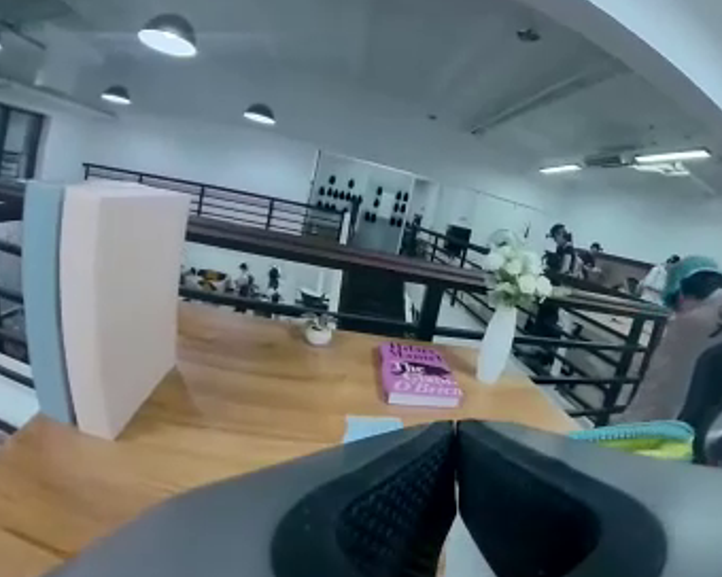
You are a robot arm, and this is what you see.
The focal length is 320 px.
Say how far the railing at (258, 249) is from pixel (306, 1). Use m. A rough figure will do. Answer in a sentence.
The distance of the railing at (258, 249) from pixel (306, 1) is about 3.8 m.
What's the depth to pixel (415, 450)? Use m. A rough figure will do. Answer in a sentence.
The camera depth at pixel (415, 450) is 0.1 m.
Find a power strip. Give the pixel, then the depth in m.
No power strip in view, so I can't say.
